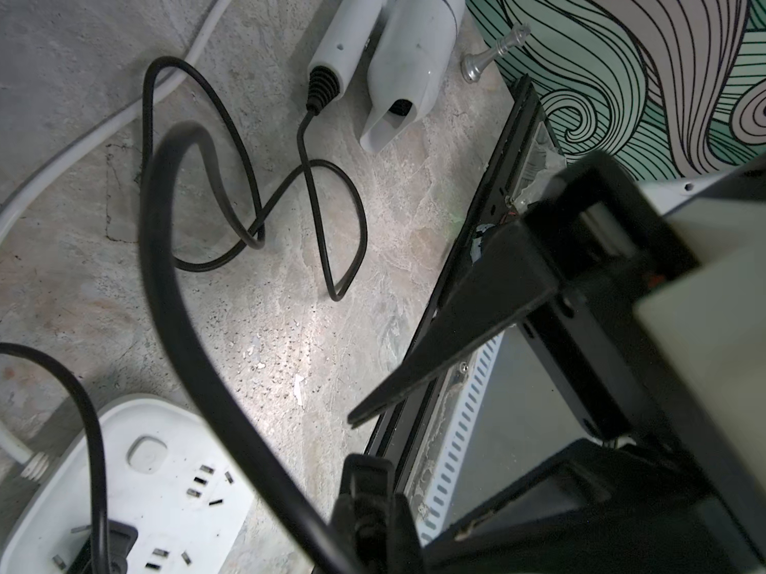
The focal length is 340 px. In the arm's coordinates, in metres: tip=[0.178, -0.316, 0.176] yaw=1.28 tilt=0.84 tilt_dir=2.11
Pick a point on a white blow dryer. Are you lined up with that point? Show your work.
White blow dryer: pixel (410, 60)
Where the gripper would land if lowered straight down: (217, 419)
Error right in the image ≈ 0.116 m
Error up in the image ≈ 0.257 m
Image right, in the arm's axes = (cos(yaw), sin(yaw)) = (cos(1.28), sin(1.28)) = (0.287, 0.958)
Image up, in the arm's axes = (-sin(yaw), cos(yaw)) = (-0.958, 0.287)
Move = error right * image right + error up * image up = 0.116 * (0.287, 0.958) + 0.257 * (-0.958, 0.287) = (-0.213, 0.185) m
Target = tip + move = (0.178, -0.316) + (-0.213, 0.185) = (-0.035, -0.131) m
Length of the move = sqrt((-0.213)^2 + 0.185^2) = 0.282 m
Lined up (within 0.02 m)? 0.282 >= 0.02, so no
